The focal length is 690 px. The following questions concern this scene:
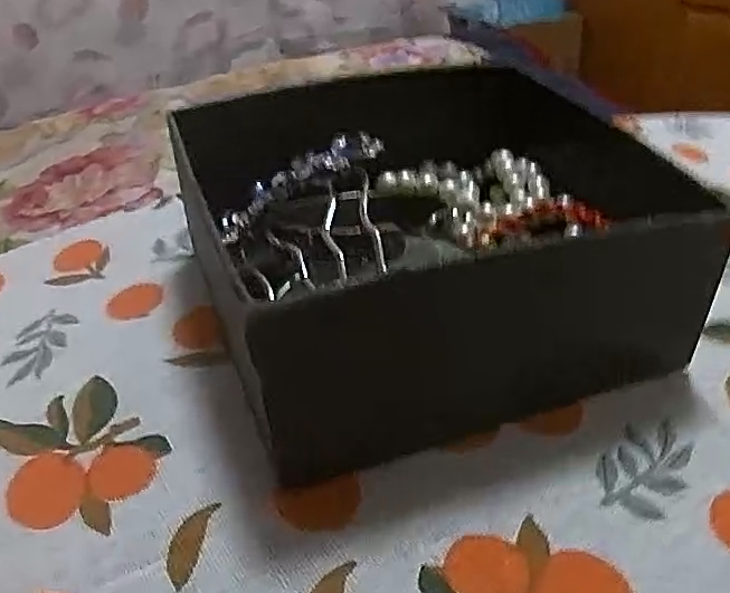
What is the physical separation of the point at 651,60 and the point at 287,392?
5.763 ft

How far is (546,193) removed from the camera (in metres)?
0.236

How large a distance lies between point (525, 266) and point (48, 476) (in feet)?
0.441

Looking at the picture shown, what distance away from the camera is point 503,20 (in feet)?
5.758

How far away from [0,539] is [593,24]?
194.9cm

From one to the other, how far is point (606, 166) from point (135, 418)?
16.3 centimetres

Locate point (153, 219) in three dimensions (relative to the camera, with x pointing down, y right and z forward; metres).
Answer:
(-0.036, -0.087, 0.279)

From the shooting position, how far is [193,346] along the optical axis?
0.689 ft

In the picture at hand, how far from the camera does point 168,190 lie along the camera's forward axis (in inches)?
36.83

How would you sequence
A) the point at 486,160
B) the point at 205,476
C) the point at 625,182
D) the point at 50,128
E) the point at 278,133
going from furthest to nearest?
the point at 50,128 → the point at 486,160 → the point at 278,133 → the point at 625,182 → the point at 205,476

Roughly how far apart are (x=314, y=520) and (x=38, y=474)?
0.081 m

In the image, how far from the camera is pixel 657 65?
5.191 feet

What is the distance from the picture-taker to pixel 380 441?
6.38 inches

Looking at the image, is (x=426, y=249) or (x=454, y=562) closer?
(x=454, y=562)

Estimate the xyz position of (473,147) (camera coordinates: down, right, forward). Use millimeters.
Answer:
(-60, 41, 268)

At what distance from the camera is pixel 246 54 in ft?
6.557

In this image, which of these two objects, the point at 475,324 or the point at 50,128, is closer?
the point at 475,324

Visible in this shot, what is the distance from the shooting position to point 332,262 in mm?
203

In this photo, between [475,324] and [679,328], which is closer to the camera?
[475,324]

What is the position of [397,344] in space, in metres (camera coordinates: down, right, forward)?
(0.010, 0.007, 0.145)

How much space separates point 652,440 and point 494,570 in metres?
0.062

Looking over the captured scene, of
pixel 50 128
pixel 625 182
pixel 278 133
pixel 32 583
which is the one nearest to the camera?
pixel 32 583

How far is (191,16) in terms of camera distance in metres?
1.862
